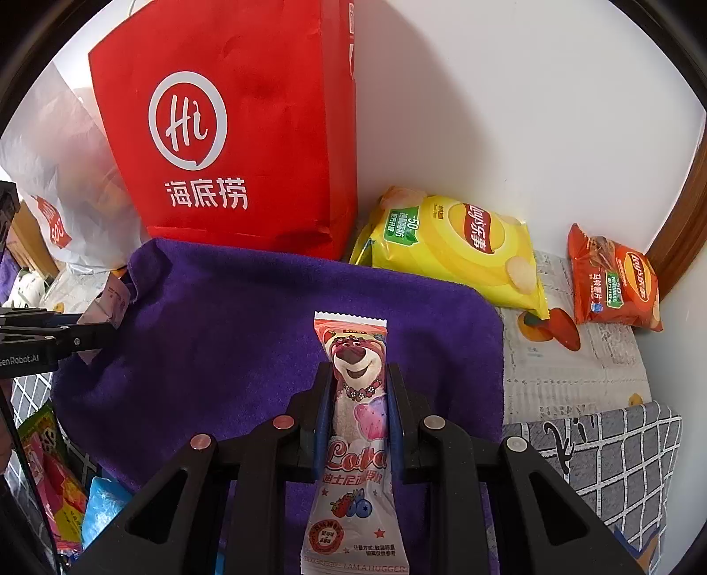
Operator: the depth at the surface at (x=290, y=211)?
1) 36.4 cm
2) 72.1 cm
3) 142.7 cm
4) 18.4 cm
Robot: 4
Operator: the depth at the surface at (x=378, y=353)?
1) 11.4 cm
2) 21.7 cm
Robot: 1
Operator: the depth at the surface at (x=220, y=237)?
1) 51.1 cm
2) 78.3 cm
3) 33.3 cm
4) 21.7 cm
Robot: 4
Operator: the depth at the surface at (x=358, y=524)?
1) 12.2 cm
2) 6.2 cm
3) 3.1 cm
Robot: 2
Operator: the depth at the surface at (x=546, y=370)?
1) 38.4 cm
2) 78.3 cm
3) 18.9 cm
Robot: 3
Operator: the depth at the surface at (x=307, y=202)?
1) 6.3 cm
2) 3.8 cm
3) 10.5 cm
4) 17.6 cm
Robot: 4
